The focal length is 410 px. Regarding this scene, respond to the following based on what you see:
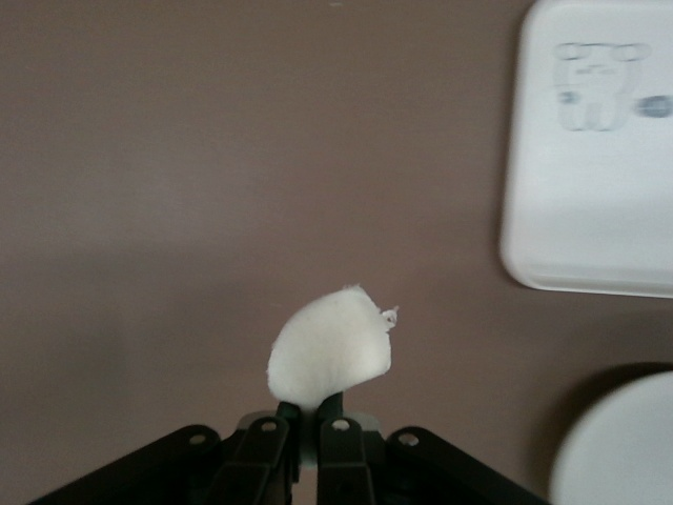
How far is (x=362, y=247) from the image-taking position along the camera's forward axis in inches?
12.92

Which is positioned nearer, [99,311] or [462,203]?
[462,203]

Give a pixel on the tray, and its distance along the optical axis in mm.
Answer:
[589,158], 302 mm

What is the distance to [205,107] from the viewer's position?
326 mm

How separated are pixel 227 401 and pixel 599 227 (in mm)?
334

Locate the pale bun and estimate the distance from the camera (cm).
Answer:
[328,348], 13.9 cm

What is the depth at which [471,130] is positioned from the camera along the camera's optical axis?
0.310 metres

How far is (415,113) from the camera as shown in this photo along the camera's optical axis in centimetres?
31.3

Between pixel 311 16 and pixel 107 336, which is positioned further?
pixel 107 336

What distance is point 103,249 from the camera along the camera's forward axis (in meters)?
0.347

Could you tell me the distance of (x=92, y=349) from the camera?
35.9 cm

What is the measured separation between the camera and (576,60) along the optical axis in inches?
11.59

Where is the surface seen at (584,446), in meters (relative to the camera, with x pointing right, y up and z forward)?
(0.191, -0.148, 0.316)

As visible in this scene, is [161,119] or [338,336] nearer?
[338,336]

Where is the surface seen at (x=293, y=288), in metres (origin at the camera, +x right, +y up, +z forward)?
(-0.038, -0.026, 0.337)

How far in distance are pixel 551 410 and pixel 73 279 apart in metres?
0.420

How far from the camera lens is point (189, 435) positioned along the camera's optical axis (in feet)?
0.361

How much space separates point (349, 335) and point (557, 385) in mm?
266

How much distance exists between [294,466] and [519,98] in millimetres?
293
